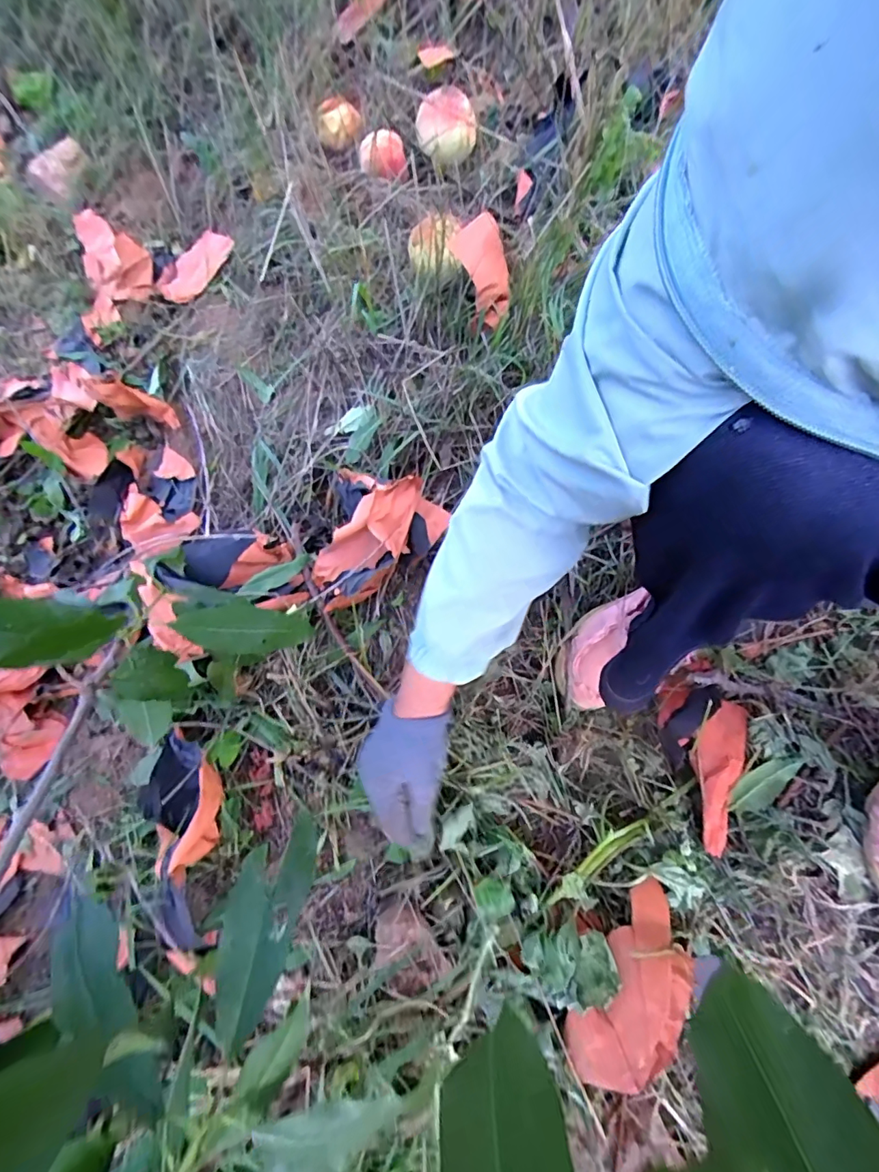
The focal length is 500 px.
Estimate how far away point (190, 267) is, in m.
0.890
